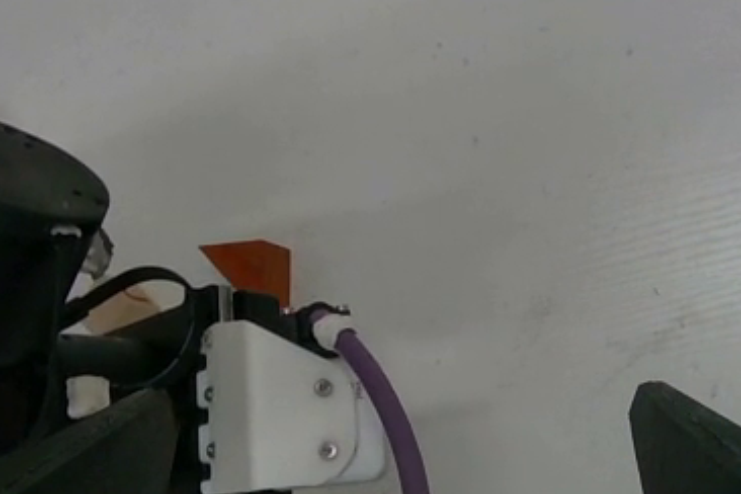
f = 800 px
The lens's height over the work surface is 15.1 inches.
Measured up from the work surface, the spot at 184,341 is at 5.6 inches.
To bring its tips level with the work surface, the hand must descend 9.6 inches.
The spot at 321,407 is 6.0 inches above the work surface.
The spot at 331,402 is 5.9 inches above the work surface.
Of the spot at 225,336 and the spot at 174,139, the spot at 225,336 is higher.
